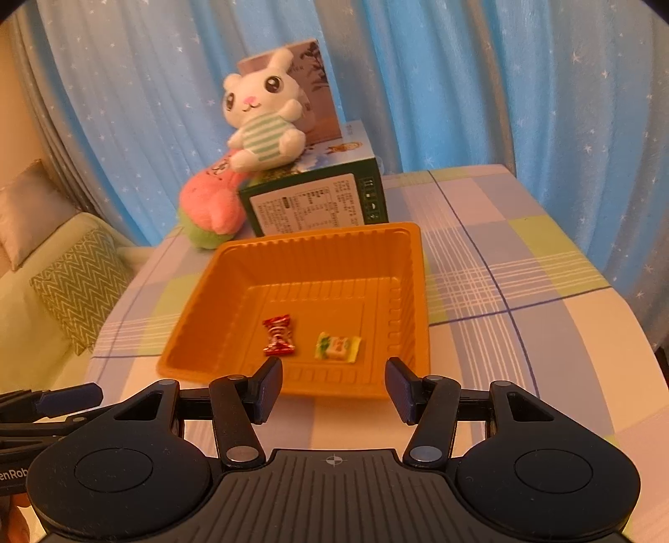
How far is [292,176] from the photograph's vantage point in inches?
15.94

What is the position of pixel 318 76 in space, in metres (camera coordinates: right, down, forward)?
(-0.025, -0.341, 0.419)

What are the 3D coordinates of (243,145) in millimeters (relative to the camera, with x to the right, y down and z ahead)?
(-132, -209, 410)

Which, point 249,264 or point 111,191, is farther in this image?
point 111,191

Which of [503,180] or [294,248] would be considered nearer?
[294,248]

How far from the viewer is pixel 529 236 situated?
1.275 feet

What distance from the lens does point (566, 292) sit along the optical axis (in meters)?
0.30

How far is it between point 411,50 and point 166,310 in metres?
0.71

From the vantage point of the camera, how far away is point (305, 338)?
13.99 inches

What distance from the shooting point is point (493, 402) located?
75mm

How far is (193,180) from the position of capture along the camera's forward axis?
0.52 m

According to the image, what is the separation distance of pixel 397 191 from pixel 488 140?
0.848 ft

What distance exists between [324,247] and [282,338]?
12.2cm

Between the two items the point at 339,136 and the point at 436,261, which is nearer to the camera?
the point at 436,261

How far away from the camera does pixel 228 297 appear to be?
1.326 feet

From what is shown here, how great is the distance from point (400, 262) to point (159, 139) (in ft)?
3.06

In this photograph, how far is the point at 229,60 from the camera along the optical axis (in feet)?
2.04

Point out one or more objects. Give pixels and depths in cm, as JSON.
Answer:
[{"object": "orange plastic tray", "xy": [196, 292], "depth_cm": 36.1}, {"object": "cushion", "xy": [79, 284], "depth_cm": 89.8}, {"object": "white bunny plush", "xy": [263, 112], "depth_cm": 38.1}, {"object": "red-brown wrapped candy", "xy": [277, 335], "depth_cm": 35.0}, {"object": "yellow-green wrapped candy", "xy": [338, 345], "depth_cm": 32.6}, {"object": "green box", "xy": [317, 200], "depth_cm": 42.7}]
